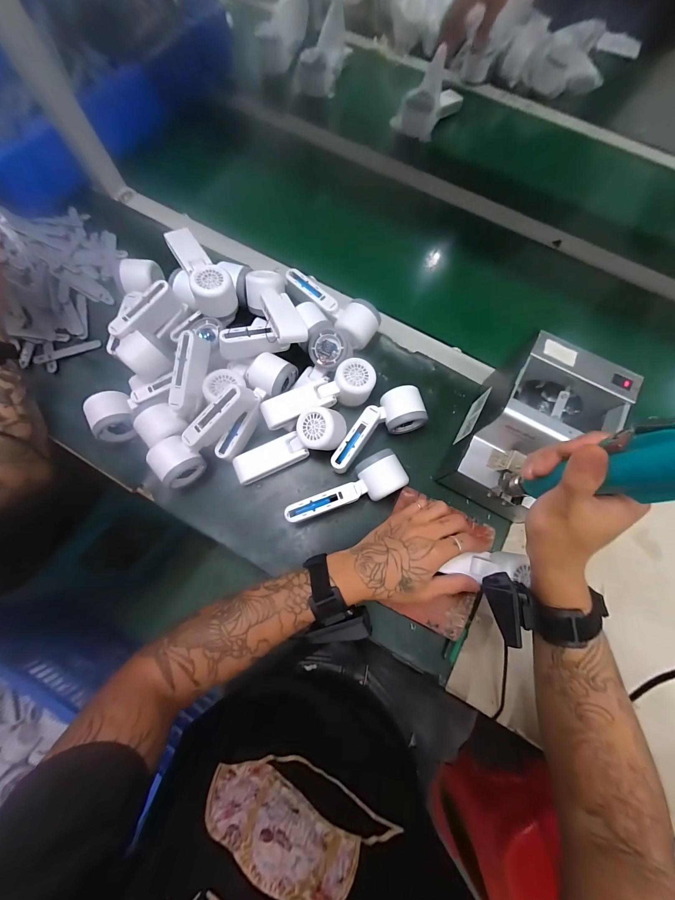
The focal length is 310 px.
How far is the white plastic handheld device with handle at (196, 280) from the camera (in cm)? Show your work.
Edge pixels: (164, 235), (236, 313)
True size ≈ 15.7 cm
Size in the image = sqrt((236 - 164)^2 + (313 - 235)^2) = 106 px
Depth = focal length * true size / size in the image = 310 * 15.7 / 106 = 45.9 cm
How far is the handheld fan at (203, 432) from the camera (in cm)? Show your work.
Edge pixels: (157, 477), (258, 398)
True size ≈ 16.9 cm
Size in the image = sqrt((258 - 157)^2 + (477 - 398)^2) = 128 px
Depth = focal length * true size / size in the image = 310 * 16.9 / 128 = 40.9 cm
